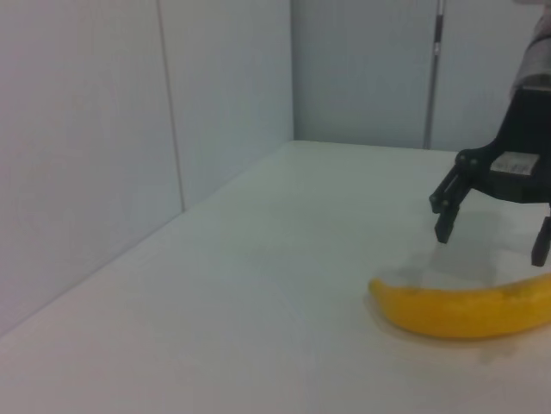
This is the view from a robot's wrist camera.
Quick one: pixel 536,323 nearer the lens than pixel 106,46?

yes

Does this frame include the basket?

no

Let me know the depth of the banana located at 456,312. Round it.

40 cm

